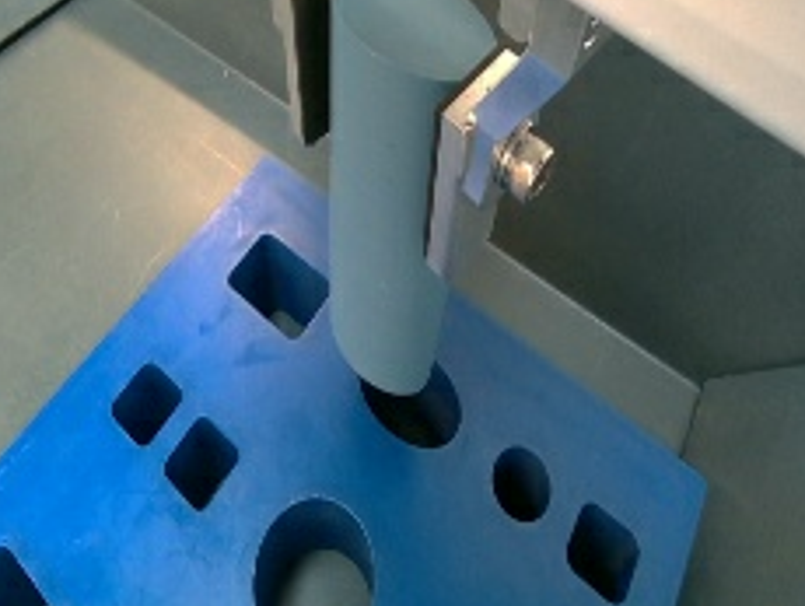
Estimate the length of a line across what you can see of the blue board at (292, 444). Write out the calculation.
Physical size ≈ 25.3 cm
Endpoints: (19, 444), (652, 444)
Size in pixels = 652 − 19 = 633 px
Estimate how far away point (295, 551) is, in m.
0.237
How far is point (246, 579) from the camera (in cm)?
19.4
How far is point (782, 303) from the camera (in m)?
0.245
